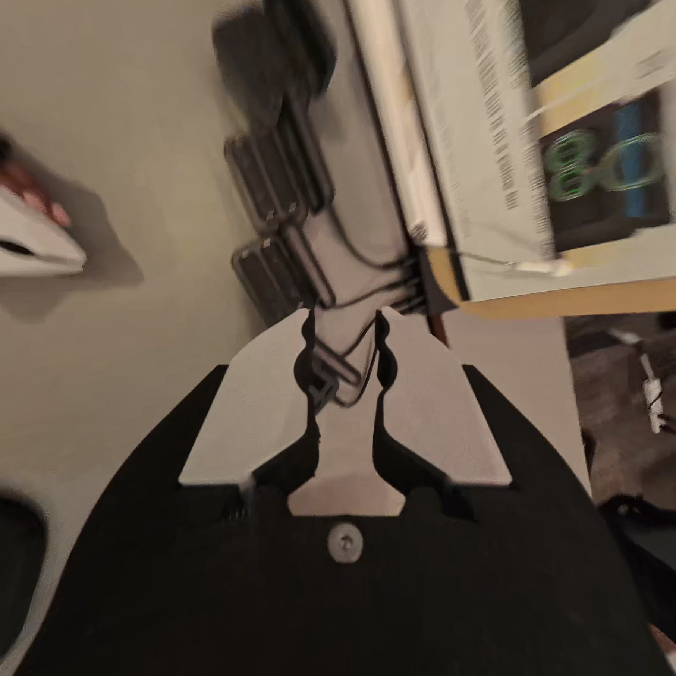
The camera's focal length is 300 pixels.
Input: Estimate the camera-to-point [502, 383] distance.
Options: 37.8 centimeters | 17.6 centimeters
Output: 37.8 centimeters
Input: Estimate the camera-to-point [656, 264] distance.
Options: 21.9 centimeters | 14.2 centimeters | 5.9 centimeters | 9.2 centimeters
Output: 14.2 centimeters
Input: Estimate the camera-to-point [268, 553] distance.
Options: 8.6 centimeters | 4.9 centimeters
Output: 4.9 centimeters
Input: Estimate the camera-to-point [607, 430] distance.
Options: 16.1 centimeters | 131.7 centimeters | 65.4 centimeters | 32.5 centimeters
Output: 131.7 centimeters
